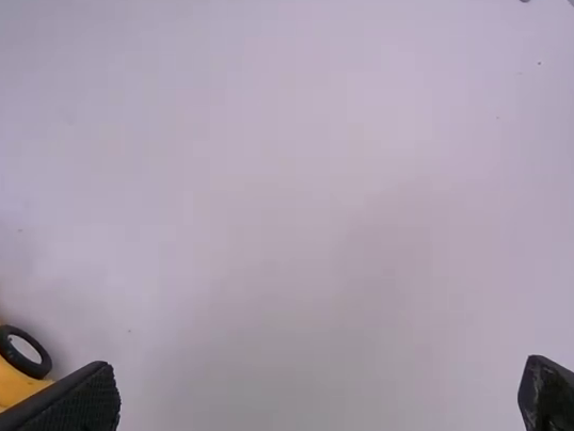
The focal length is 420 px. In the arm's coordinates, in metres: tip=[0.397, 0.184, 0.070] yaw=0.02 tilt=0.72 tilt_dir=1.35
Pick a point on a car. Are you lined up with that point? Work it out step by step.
Car: pixel (3, 369)
Where the gripper would land if it went straight down: (272, 357)
Gap right in the image ~ -0.101 m
Gap up in the image ~ -0.001 m
Image right, in the arm's axes = (cos(yaw), sin(yaw)) = (cos(0.02), sin(0.02)) = (1.000, 0.020)
Image up, in the arm's axes = (-sin(yaw), cos(yaw)) = (-0.020, 1.000)
Move = gap right * image right + gap up * image up = -0.101 * (1.000, 0.020) + (-0.001) * (-0.020, 1.000) = (-0.101, -0.003) m
New position = tip + move = (0.397, 0.184) + (-0.101, -0.003) = (0.296, 0.181) m
Distance to move = sqrt((-0.101)**2 + (-0.003)**2) = 0.101 m
Lined up (within 0.02 m)? 0.101 >= 0.02, so no
